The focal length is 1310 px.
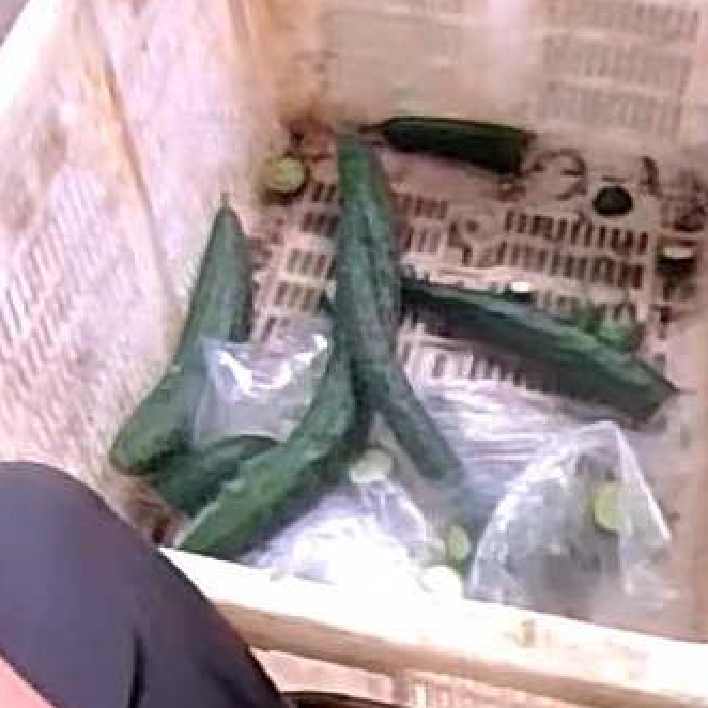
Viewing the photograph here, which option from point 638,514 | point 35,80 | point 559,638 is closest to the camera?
point 559,638

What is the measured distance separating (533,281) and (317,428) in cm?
23.8

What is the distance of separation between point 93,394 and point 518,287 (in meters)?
0.34

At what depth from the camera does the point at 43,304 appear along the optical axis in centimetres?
78.1

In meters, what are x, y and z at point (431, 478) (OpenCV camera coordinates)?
(0.053, 0.085, 0.915)

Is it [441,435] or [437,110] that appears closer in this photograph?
[441,435]

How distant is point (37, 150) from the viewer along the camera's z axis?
2.393 feet

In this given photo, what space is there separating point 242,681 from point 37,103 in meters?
0.36

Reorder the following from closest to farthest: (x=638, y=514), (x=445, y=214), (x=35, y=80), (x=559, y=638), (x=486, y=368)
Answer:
(x=559, y=638)
(x=35, y=80)
(x=638, y=514)
(x=486, y=368)
(x=445, y=214)

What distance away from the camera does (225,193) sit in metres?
1.05

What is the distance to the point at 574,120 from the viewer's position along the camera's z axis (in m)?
1.13

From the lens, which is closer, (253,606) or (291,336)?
(253,606)

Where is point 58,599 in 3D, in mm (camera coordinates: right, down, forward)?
(-100, 83, 450)

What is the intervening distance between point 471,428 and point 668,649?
1.440 ft

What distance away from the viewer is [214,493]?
90.6 cm

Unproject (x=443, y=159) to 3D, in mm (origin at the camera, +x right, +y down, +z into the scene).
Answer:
(78, -168, 1129)

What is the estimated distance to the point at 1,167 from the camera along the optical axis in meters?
0.70

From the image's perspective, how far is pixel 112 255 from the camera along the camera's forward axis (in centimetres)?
87.1

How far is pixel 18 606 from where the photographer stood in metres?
0.45

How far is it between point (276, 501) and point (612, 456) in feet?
0.75

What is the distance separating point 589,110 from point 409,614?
2.306 ft

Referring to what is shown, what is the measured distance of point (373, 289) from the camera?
960mm

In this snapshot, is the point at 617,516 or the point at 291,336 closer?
the point at 617,516
